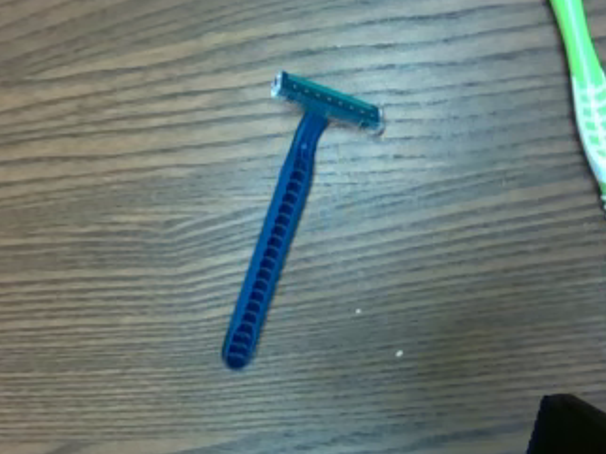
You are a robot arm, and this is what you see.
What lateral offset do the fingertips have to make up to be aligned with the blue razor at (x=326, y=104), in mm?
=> It's 34 mm right.
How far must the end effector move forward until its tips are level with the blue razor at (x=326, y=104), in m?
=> Roughly 0.152 m.
